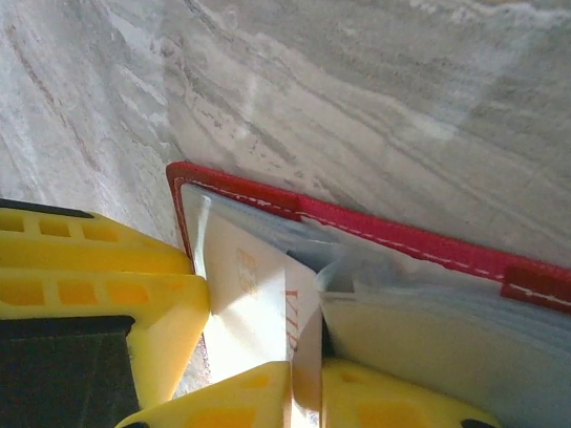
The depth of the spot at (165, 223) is 6.0 in.
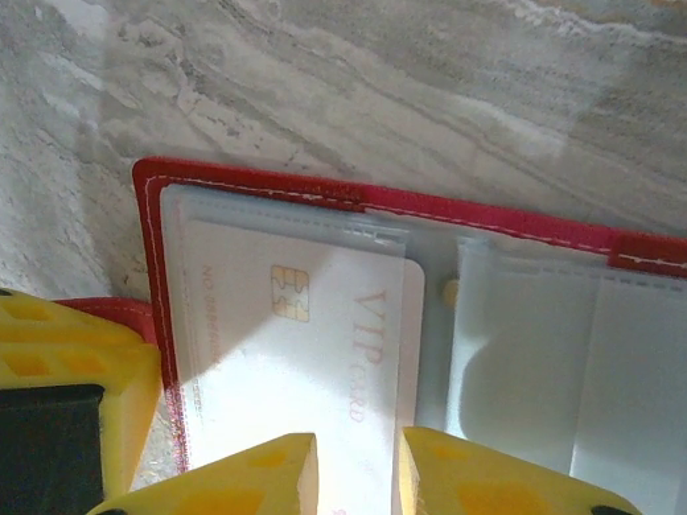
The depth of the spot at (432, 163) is 3.5 in.
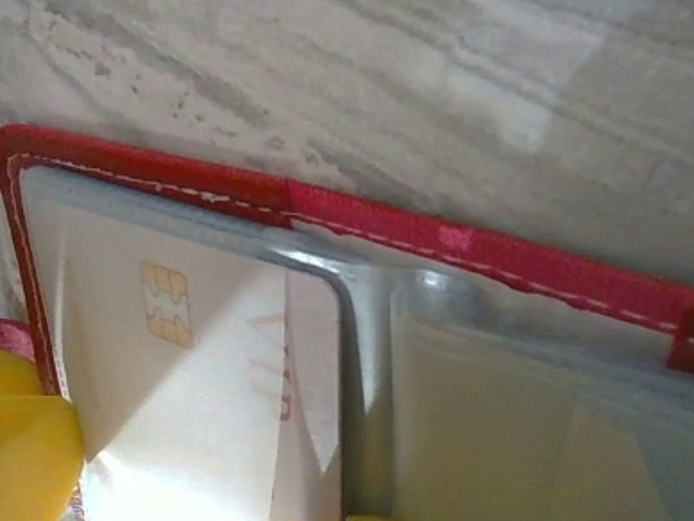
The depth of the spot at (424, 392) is 2.9 in.
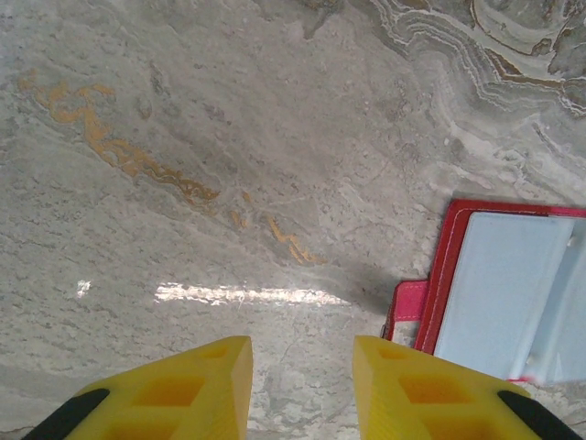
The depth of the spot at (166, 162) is 5.1 in.
